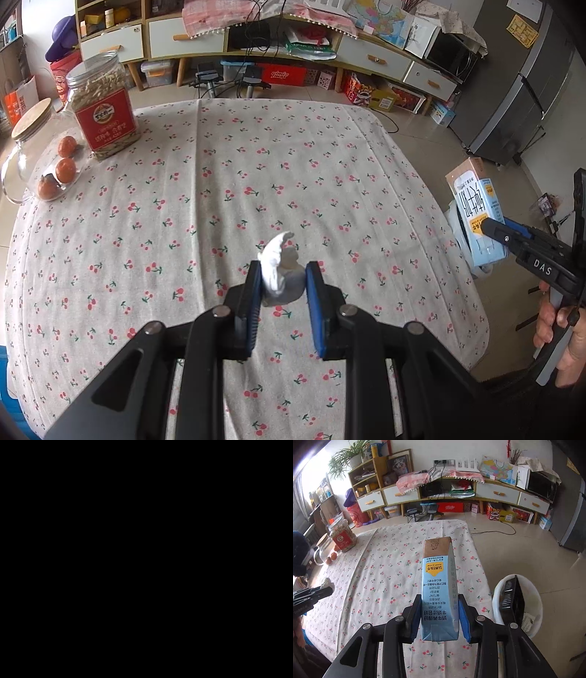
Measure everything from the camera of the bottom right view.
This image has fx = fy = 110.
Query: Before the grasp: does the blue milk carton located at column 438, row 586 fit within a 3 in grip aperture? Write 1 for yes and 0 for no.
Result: 1
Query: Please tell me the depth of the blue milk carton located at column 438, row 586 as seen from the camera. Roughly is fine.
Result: It's roughly 11 cm from the lens.
